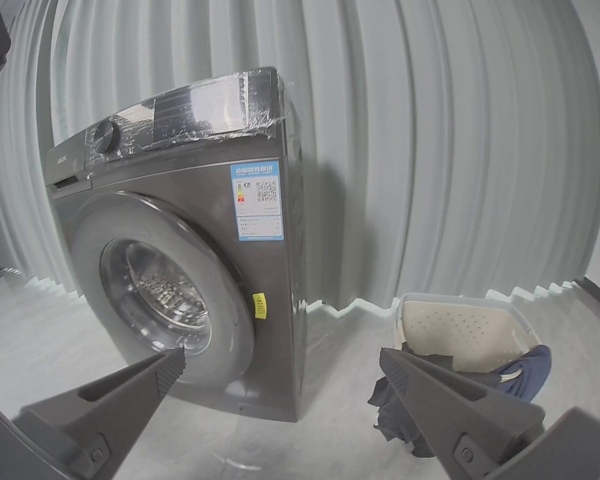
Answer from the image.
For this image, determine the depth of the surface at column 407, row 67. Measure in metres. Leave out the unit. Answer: 0.620
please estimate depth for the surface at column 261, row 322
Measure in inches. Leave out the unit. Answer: 14.5
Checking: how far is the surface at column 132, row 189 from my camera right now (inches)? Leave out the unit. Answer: 11.5
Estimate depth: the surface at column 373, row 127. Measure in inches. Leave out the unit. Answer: 31.2
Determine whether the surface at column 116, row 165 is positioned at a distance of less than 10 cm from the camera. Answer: No
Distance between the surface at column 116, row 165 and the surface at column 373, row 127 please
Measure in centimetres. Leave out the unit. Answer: 86.8
